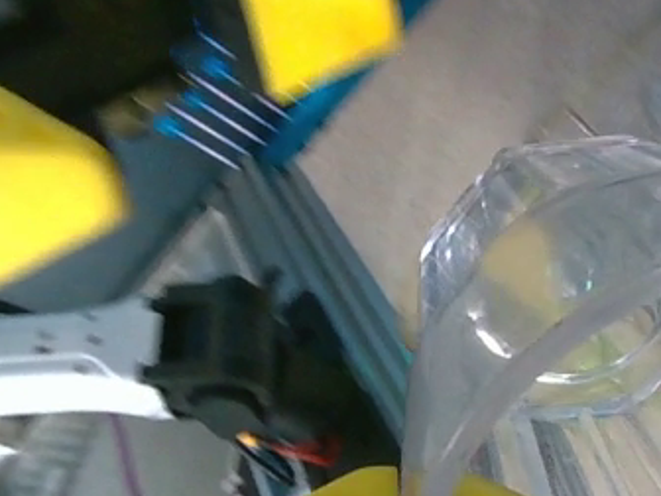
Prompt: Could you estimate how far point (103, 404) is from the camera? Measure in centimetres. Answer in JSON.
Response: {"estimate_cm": 48.4}

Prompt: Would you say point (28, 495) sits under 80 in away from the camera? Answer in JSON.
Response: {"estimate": true}

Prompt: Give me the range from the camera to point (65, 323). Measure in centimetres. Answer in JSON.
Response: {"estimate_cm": 48.4}

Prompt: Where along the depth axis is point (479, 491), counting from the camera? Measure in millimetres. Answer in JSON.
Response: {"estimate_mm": 82}

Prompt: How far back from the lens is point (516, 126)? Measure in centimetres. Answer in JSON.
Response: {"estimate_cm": 55.0}

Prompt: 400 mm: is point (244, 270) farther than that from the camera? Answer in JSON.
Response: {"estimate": true}

